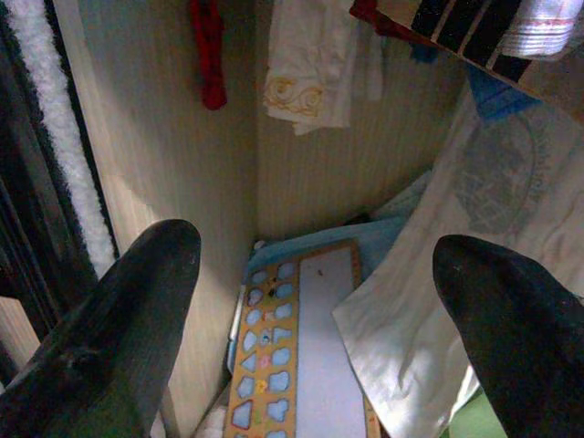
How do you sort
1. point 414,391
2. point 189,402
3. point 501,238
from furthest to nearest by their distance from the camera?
point 189,402, point 414,391, point 501,238

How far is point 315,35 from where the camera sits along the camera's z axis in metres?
0.363

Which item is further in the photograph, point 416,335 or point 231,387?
point 231,387

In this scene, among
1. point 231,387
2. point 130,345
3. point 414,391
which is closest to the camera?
point 130,345

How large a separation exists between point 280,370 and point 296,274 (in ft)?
0.540

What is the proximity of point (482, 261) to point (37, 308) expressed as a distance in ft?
0.662

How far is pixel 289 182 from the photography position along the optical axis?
0.670 metres

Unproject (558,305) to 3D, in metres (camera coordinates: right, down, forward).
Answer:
(0.045, 0.015, 0.064)

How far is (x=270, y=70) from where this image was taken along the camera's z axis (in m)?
0.386

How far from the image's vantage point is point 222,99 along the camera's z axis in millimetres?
410

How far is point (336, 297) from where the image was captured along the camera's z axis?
567 mm

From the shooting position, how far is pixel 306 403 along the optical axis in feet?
1.568

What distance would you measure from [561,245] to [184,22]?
36.3 centimetres

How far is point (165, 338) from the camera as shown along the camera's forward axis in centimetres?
7.7

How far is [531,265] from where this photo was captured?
76 millimetres

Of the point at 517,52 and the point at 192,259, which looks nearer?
the point at 192,259

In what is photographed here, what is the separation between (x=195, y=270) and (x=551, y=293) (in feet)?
0.258

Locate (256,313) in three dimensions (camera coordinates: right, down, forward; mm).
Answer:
(-63, 156, 623)

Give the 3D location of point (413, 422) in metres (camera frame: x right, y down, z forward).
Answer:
(0.130, 0.220, 0.406)

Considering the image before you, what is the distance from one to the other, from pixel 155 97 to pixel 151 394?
0.289 m

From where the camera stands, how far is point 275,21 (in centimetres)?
35.6

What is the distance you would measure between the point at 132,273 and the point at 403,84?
1.743ft

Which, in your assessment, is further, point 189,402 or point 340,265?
point 340,265
